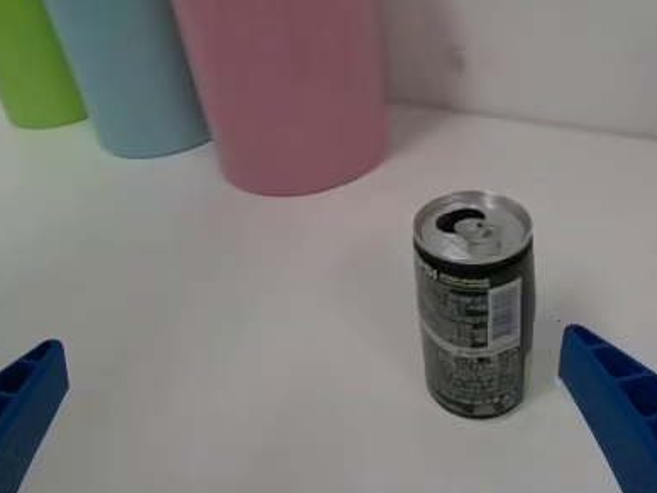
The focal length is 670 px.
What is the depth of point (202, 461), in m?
0.329
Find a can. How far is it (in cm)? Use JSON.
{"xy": [476, 304], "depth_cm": 28.6}
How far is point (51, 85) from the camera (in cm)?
68.4
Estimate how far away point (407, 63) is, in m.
0.609
